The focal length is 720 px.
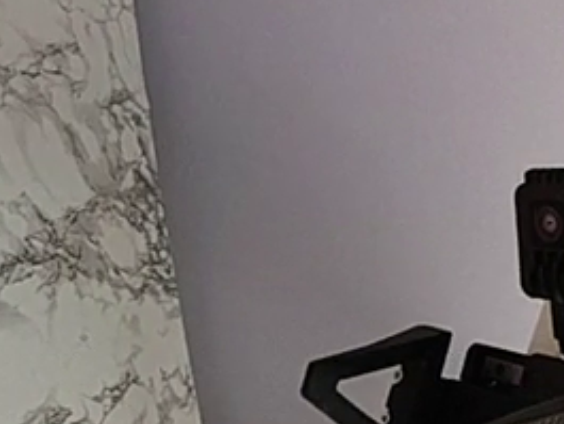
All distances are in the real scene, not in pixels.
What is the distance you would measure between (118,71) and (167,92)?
0.425 ft

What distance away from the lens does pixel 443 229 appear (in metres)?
0.80

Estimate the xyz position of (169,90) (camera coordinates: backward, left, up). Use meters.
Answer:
(-0.865, 0.137, 0.149)

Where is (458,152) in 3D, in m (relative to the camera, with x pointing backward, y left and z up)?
(-0.802, -0.201, 0.069)

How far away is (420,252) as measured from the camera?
80.7cm

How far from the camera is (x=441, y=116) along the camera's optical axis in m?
0.81

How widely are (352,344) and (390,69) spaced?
321 millimetres

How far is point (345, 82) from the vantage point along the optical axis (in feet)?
2.72

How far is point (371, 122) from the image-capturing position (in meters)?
0.82

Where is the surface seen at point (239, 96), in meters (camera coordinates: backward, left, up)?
(-0.849, 0.050, 0.137)

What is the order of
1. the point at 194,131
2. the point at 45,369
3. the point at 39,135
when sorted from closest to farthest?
the point at 45,369
the point at 39,135
the point at 194,131

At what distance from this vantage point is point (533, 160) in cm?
78.7

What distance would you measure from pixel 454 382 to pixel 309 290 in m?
0.51

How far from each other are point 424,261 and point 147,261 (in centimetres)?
30.9

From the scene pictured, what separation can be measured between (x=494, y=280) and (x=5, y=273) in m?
0.54

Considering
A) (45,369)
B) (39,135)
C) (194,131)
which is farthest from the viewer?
(194,131)

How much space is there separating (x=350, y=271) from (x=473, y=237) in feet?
0.48

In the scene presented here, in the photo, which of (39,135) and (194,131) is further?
(194,131)

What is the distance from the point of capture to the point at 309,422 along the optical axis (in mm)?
827

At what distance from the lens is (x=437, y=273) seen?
2.632ft

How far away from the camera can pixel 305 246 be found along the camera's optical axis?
830 millimetres

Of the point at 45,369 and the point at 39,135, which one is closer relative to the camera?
the point at 45,369
